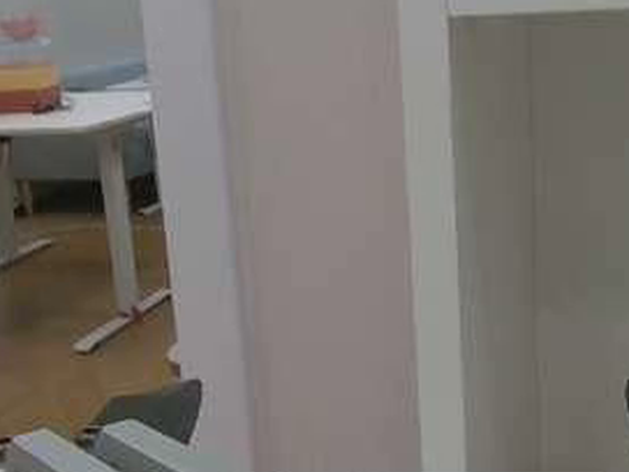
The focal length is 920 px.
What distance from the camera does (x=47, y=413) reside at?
2508mm

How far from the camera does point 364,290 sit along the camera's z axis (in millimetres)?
629

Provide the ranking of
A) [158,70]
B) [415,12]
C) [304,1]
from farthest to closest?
[158,70] → [304,1] → [415,12]

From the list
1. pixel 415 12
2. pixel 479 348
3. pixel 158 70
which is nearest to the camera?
pixel 415 12

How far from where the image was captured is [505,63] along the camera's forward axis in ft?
1.452

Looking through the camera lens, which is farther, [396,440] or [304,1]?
[396,440]

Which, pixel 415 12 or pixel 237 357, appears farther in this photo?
pixel 237 357

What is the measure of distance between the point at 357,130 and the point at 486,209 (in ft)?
0.711

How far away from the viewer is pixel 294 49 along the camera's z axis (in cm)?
59.6

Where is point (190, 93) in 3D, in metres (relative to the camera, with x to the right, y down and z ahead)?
(-0.083, -0.097, 0.617)

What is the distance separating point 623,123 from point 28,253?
3804mm

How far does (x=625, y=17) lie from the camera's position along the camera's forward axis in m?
0.510

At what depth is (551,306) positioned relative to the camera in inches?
22.55

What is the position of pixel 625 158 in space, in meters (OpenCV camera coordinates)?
(0.186, -0.047, 0.532)

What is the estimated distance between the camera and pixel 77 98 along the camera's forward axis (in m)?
3.532

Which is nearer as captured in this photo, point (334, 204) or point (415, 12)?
point (415, 12)

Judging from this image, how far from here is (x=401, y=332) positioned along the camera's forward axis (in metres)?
0.629

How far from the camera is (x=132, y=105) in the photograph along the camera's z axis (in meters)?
3.205

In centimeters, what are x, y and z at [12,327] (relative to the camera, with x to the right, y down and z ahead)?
(-103.7, 31.0, 321.4)

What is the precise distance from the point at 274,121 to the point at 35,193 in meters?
4.598

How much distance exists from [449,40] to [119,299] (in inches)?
115.73

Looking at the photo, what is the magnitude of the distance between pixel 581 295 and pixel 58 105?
115.77 inches

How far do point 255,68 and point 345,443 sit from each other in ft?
0.909
